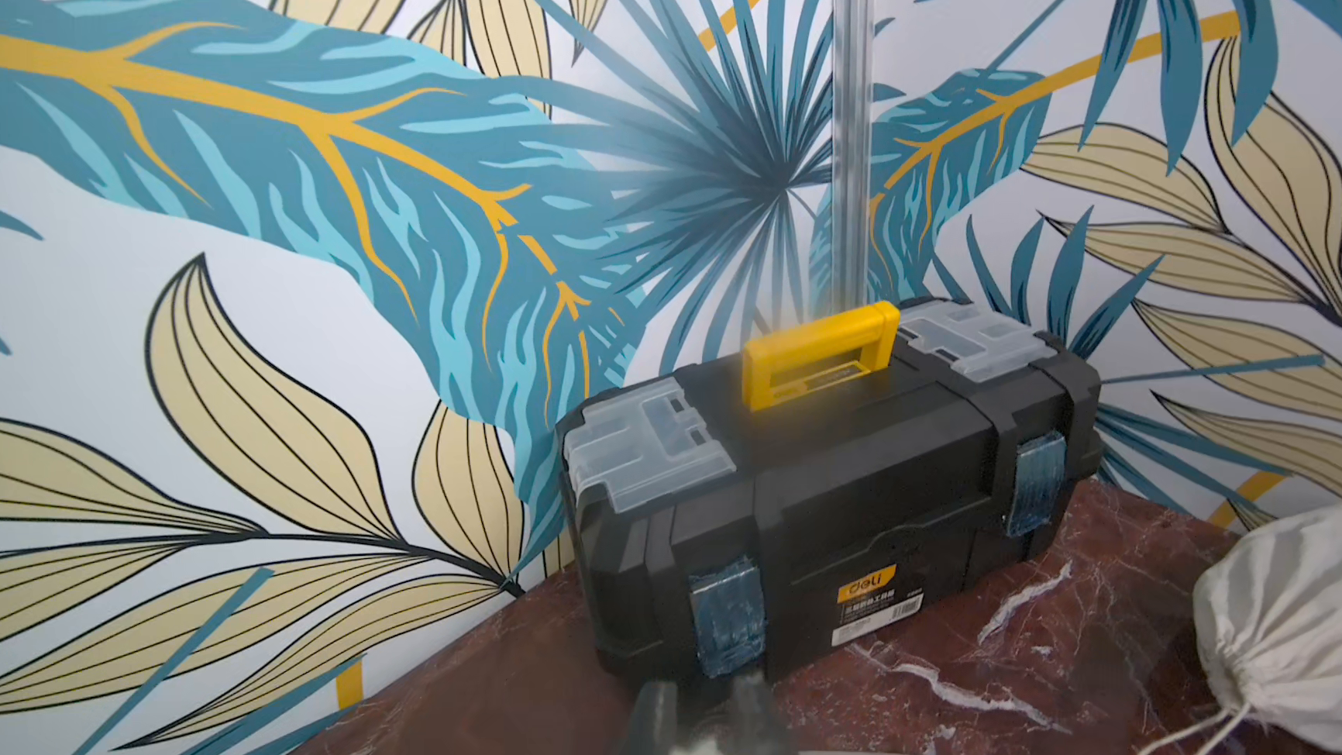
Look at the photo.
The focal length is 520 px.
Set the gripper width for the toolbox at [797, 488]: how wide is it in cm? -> Side to side, the width of the toolbox at [797, 488] is about 23.8 centimetres.
